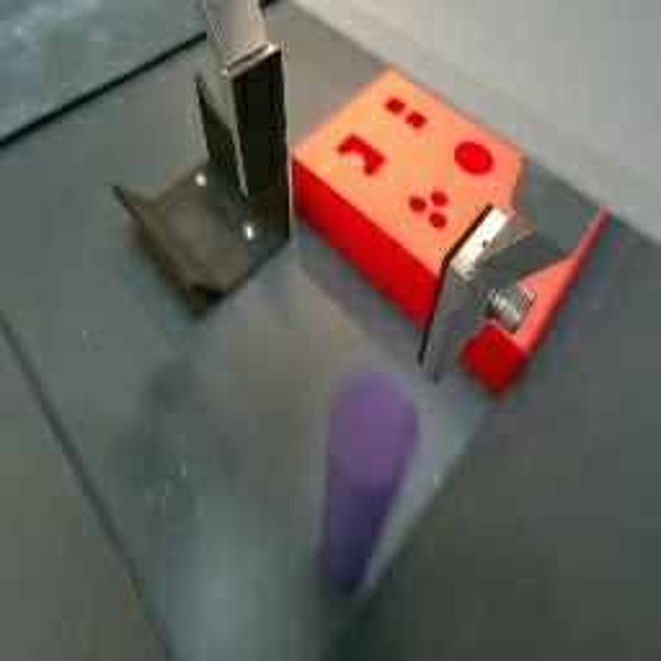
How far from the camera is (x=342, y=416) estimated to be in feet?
0.46

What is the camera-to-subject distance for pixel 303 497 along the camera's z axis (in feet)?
0.92

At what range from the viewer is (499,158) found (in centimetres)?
36.2

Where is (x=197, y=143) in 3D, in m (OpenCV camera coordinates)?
(-0.138, -0.155, 0.442)

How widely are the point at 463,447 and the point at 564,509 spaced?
90mm

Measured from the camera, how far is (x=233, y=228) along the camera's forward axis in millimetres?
377

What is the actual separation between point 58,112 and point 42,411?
0.31m

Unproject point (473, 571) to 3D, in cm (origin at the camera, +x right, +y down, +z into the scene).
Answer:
(8.1, 9.7, 21.4)

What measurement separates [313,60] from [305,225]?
227mm

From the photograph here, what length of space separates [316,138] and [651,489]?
30.7cm

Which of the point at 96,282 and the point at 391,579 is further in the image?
the point at 96,282

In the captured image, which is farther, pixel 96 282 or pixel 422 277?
pixel 96 282

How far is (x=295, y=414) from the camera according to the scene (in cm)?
30.5

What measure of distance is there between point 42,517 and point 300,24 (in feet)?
1.75

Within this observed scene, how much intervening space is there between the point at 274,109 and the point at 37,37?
0.47m

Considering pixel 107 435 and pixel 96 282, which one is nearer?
pixel 107 435

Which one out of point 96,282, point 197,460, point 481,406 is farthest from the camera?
point 96,282

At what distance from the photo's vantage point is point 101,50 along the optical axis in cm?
47.6

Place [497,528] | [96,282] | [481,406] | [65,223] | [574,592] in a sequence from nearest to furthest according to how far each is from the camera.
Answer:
1. [574,592]
2. [497,528]
3. [481,406]
4. [96,282]
5. [65,223]

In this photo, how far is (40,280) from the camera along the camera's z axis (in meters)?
0.36

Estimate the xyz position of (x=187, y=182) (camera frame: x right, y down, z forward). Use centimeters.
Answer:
(-13.7, -11.2, 40.4)

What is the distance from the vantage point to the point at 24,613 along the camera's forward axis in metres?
0.20

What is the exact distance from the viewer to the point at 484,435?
0.28 m
